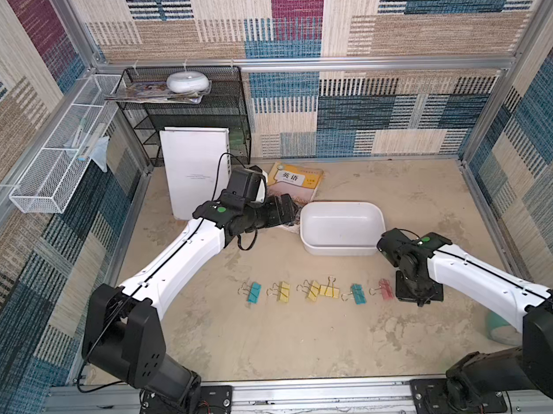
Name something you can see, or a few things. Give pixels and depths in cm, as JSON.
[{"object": "black wire mesh shelf", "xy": [223, 107], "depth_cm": 110.0}, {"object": "magazine on shelf top", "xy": [158, 92], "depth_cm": 92.0}, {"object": "white round device", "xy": [185, 82], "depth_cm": 87.6}]
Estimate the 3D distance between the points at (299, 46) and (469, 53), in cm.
49.0
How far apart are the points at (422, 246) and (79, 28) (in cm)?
97.6
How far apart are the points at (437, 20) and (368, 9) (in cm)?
19.0
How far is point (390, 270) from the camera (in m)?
0.96
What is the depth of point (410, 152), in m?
1.26
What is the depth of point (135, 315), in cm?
42.3
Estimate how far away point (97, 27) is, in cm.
87.8
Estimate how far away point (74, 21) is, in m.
0.84
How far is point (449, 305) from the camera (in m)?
0.89
